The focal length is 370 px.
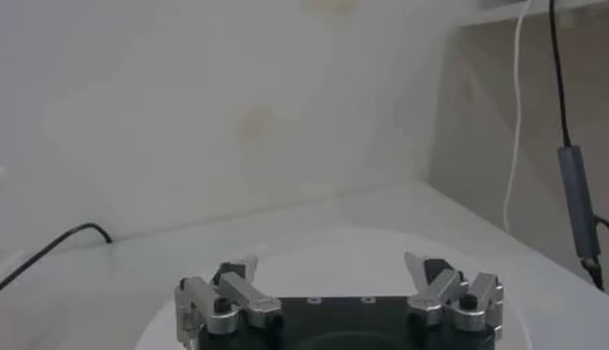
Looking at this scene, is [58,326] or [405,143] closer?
[58,326]

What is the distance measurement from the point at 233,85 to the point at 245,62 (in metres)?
0.039

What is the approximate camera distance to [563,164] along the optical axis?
1.305 ft

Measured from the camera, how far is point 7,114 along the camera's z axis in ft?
1.785

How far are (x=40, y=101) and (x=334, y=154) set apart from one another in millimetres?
450

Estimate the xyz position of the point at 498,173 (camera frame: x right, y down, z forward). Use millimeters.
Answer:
(378, -2, 712)

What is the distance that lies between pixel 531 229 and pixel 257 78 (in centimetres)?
63.3

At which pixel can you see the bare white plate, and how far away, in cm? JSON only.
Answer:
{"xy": [324, 247], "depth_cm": 43.9}

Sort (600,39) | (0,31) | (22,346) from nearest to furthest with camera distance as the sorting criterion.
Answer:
(22,346) < (0,31) < (600,39)

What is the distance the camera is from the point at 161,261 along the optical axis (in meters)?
0.514

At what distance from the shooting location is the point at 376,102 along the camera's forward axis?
632 millimetres

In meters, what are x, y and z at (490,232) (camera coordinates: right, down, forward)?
(0.234, 0.072, 0.459)

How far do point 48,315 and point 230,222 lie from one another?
0.261 metres

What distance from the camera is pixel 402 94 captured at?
2.093 feet

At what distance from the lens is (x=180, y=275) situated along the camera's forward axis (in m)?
0.470

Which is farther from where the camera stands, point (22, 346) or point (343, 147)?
point (343, 147)

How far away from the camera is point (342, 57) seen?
0.603 meters

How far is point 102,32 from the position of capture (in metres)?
0.537
